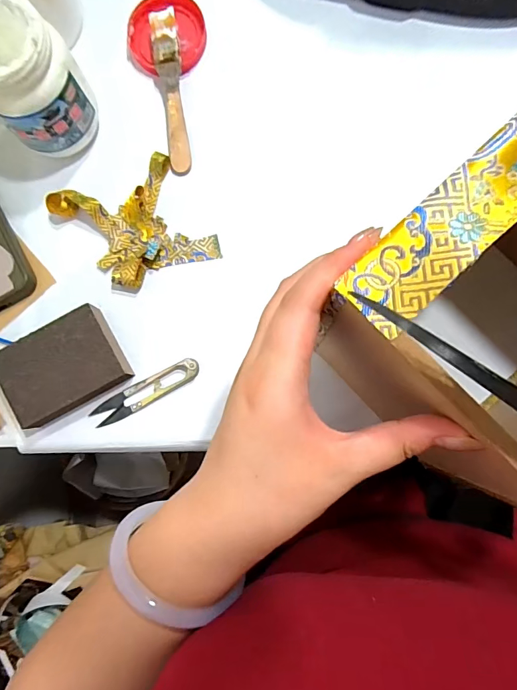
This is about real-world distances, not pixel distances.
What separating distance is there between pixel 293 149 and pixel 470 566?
365 mm

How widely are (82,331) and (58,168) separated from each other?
6.32 inches

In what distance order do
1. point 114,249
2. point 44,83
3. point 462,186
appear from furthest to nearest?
point 114,249, point 44,83, point 462,186

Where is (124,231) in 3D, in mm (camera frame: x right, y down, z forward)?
(-119, -99, 376)

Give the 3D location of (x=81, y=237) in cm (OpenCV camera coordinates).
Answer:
(-15.8, -9.5, 38.0)

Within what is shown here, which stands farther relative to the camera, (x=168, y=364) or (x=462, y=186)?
(x=168, y=364)

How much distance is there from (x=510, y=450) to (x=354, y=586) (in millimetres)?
110

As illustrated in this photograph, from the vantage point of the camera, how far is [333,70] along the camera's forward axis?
0.400m

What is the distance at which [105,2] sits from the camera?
1.338 ft

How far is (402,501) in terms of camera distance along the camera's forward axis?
0.423 meters

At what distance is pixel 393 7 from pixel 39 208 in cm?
36.7

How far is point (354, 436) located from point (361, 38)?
0.380 meters

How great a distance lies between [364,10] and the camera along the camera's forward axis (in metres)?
0.398

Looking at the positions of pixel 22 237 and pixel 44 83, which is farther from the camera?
pixel 22 237

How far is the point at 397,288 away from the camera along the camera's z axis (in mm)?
180

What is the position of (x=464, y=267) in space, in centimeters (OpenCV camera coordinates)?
(8.3, -3.1, 17.0)

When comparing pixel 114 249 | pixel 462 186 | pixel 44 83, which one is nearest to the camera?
pixel 462 186

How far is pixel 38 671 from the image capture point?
254 millimetres

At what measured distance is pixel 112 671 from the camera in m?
0.236

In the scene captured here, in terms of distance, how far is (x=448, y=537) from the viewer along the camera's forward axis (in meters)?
0.312

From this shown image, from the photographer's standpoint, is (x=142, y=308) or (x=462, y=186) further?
(x=142, y=308)

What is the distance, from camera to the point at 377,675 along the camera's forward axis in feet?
0.549
